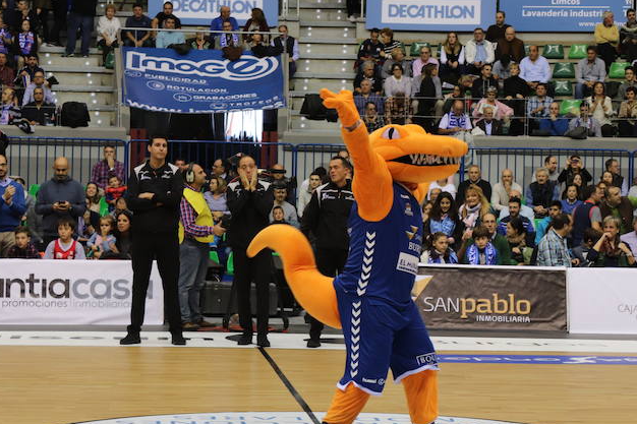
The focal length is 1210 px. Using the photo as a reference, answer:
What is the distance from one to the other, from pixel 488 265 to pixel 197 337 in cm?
384

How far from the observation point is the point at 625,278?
14.5m

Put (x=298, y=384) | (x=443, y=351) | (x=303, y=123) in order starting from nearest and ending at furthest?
(x=298, y=384) → (x=443, y=351) → (x=303, y=123)

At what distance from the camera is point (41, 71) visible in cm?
2031

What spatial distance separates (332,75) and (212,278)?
847 cm

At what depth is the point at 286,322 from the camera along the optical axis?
1382 centimetres

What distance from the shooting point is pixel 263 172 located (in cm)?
1273

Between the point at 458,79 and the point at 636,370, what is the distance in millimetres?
11082

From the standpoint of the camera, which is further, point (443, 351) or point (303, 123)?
point (303, 123)

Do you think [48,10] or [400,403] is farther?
[48,10]

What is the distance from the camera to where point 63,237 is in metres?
14.5

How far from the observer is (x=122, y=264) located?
1408 cm

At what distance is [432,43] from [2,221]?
1048 cm

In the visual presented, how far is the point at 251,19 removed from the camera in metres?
21.4

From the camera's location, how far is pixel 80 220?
1598 cm

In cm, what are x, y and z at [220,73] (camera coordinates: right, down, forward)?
(-161, -227, 1997)

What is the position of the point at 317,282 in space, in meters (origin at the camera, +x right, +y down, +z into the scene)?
(0.00, 0.41, 7.14)

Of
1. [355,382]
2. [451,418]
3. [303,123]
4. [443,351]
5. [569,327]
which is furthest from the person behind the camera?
[303,123]

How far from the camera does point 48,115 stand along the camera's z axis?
2015 centimetres

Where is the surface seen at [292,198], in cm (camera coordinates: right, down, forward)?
(-37, -19, 1747)

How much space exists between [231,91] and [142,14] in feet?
9.37

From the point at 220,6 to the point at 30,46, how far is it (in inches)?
143

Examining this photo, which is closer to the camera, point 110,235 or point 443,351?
point 443,351
